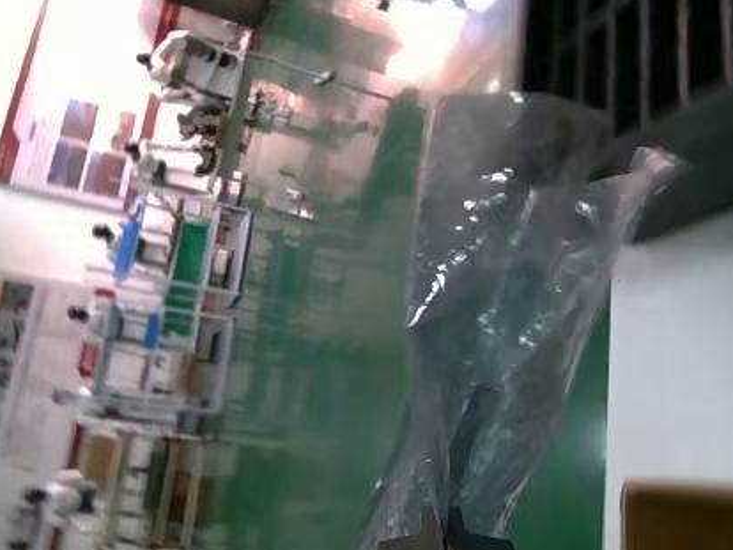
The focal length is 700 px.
Operator: nearer the camera? the spot at (92,23) or the spot at (262,529)
1: the spot at (92,23) 2: the spot at (262,529)
Robot: 2
Operator: Which of the spot at (71,329) and the spot at (144,538) is at the front, depth-wise?
1: the spot at (71,329) 2: the spot at (144,538)
Robot: 2
Operator: What distance is there between the spot at (144,538) and the spot at (11,453)?
1: 2.66 m 2: 1.78 m 3: 3.98 m 4: 1.19 m
Robot: 2
